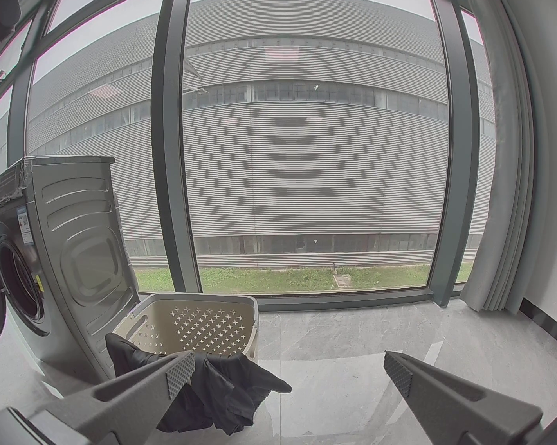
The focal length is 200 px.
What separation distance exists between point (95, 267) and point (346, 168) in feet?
3.771

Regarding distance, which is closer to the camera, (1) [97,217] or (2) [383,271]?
(1) [97,217]

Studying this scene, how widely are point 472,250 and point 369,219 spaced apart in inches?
32.38

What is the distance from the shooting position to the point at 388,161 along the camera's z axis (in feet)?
3.151

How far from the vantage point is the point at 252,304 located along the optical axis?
1.839 feet

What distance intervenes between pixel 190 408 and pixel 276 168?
0.961 metres

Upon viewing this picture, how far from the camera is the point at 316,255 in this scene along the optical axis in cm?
107.0

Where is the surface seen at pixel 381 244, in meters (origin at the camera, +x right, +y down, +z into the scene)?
(0.574, 0.111, 1.056)

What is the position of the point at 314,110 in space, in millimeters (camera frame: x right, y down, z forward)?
(164, -536, 909)

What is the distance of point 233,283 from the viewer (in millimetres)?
1105

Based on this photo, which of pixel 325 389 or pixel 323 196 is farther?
pixel 323 196

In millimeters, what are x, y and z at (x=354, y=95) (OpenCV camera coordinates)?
(360, -628, 888)

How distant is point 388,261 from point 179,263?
113.2 cm

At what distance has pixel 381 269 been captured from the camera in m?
1.088

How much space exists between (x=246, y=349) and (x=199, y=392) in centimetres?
14.3

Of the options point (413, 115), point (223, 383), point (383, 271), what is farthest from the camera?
point (383, 271)

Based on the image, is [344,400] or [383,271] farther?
[383,271]

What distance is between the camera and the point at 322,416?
45.7 cm

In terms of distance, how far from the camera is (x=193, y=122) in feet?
3.013

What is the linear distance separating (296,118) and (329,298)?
0.954m

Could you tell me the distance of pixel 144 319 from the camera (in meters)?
0.527

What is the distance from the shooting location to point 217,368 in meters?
0.330

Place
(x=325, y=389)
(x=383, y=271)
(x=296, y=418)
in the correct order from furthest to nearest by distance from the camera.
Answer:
(x=383, y=271), (x=325, y=389), (x=296, y=418)
